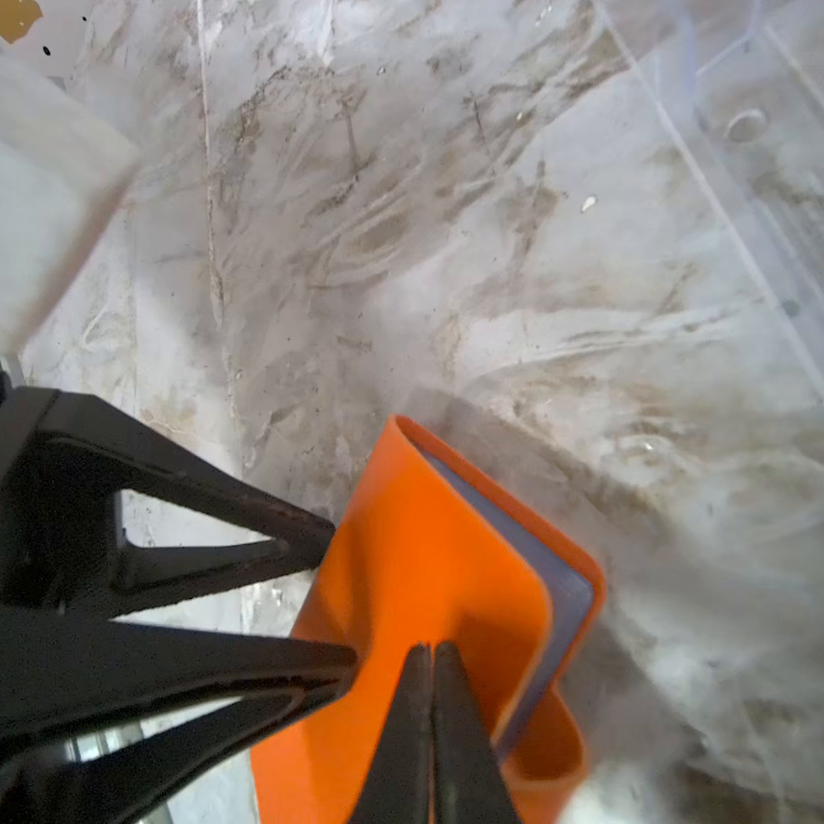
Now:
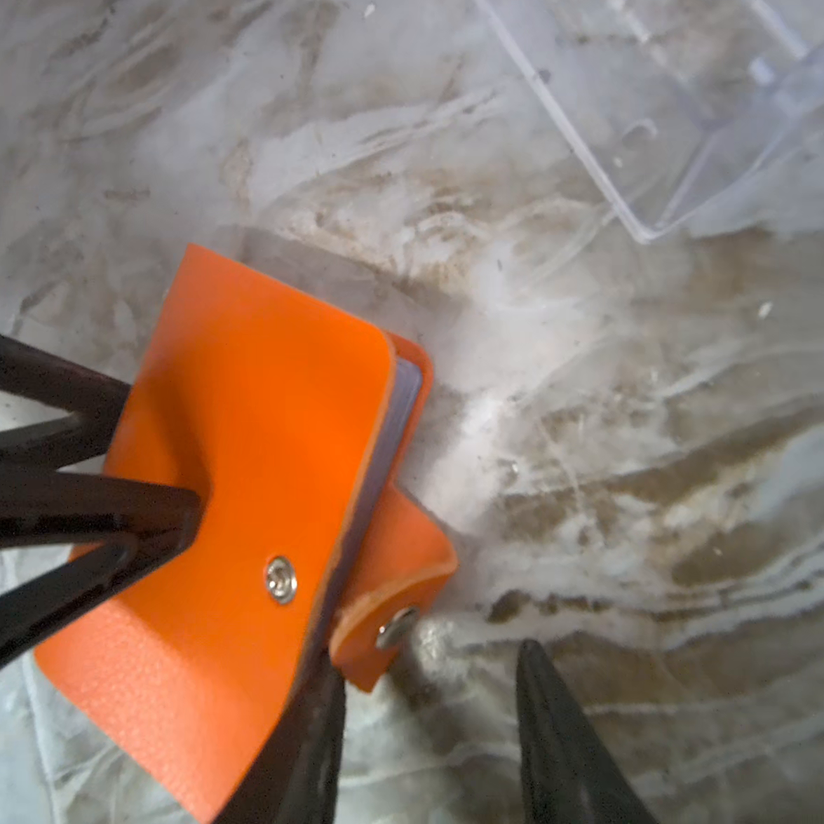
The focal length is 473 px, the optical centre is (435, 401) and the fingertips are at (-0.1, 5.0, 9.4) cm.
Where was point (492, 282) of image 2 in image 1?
[699, 526]
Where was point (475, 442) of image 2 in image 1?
[659, 693]
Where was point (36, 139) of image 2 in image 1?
[292, 281]
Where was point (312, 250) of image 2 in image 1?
[508, 436]
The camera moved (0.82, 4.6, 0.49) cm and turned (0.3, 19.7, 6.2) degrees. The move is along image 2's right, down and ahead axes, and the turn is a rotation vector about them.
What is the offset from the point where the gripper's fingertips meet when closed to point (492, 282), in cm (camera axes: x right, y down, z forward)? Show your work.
Same point in image 1: (699, 526)
Lens distortion: small
Without the rotation = (699, 526) rotated by (-0.3, -19.7, -6.2) degrees = (524, 496)
Parallax in y = 496 - 282 = 214 px
Pixels from centre = 496 - 401 = 95 px
Depth = (focal length * move down - pixels from centre * move ahead) / parallax = (473 * 4.6 - 95 * 0.49) / 214 = (2175.8 - 46.55) / 214 = 2129.25 / 214 = 9.9 cm
Right of the camera = (x - centre x) * depth / focal length = (492 - 435) * 9.9 / 473 = 1.2 cm
Down from the camera = (y - centre y) * depth / focal length = (282 - 401) * 9.9 / 473 = -2.5 cm
From the fingertips = (right, down, depth) - fingertips = (1.2, -2.5, 9.9) - (-0.1, 5.0, 9.4) = (1.3, -7.5, 0.5) cm
Would the fingertips close on that exact spot? no
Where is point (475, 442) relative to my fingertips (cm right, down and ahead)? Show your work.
Same point in image 1: (659, 693)
Lens distortion: small
Without the rotation = (659, 693) rotated by (-0.3, -19.7, -6.2) degrees = (509, 652)
Parallax in y = 652 - 442 = 210 px
Pixels from centre = 652 - 401 = 251 px
Depth = (focal length * move down - pixels from centre * move ahead) / parallax = (473 * 4.6 - 251 * 0.49) / 210 = (2175.8 - 122.99) / 210 = 2052.81 / 210 = 9.8 cm
Right of the camera = (x - centre x) * depth / focal length = (475 - 435) * 9.8 / 473 = 0.8 cm
Down from the camera = (y - centre y) * depth / focal length = (442 - 401) * 9.8 / 473 = 0.8 cm
From the fingertips = (right, down, depth) - fingertips = (0.8, 0.8, 9.8) - (-0.1, 5.0, 9.4) = (0.9, -4.2, 0.4) cm
Would the fingertips close on that exact spot? no
